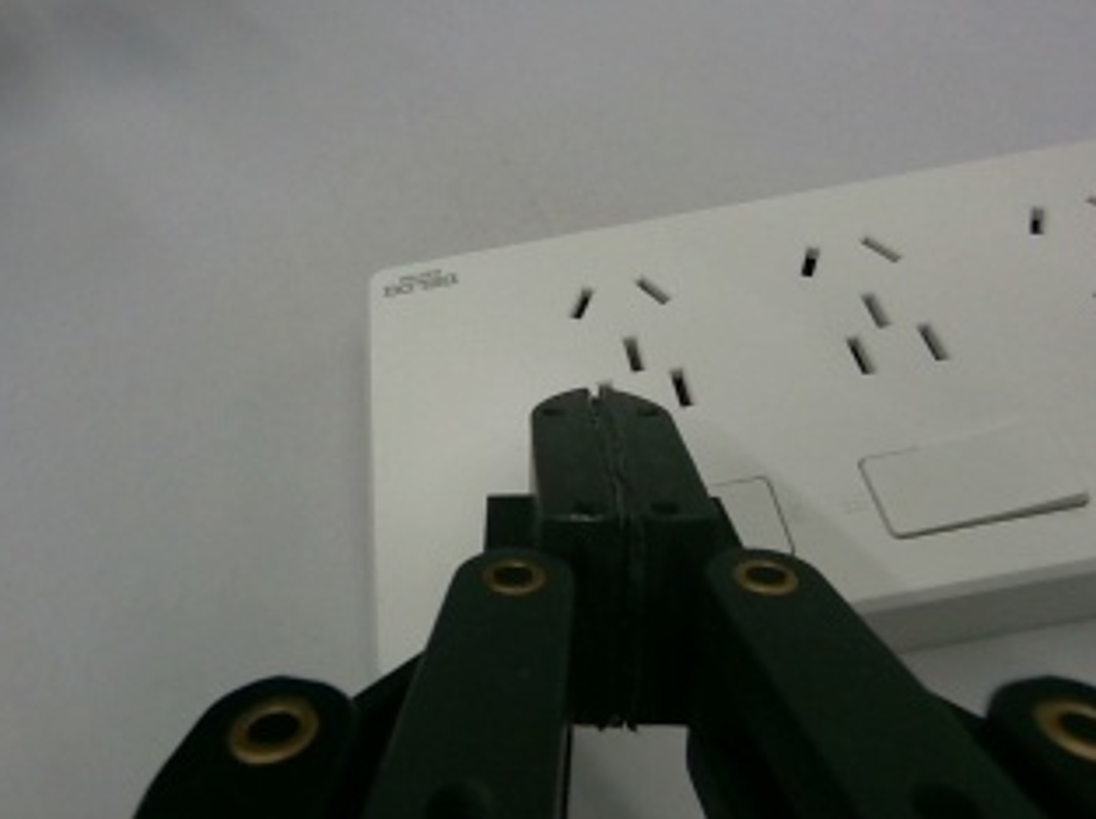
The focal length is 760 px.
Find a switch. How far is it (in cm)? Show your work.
Pixel: (996, 477)
Edge pixels: (876, 500), (1068, 461)
Size in pixels = sqrt((1068 - 876)**2 + (500 - 461)**2) = 196 px
Real size ~ 2.9 cm
Depth = focal length * real size / size in pixels = 760 * 2.9 / 196 = 11.2 cm
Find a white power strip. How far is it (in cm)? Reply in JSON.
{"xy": [947, 351], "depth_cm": 12.7}
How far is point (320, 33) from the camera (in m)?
0.263
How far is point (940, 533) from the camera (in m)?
0.110
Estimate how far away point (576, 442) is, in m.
0.091
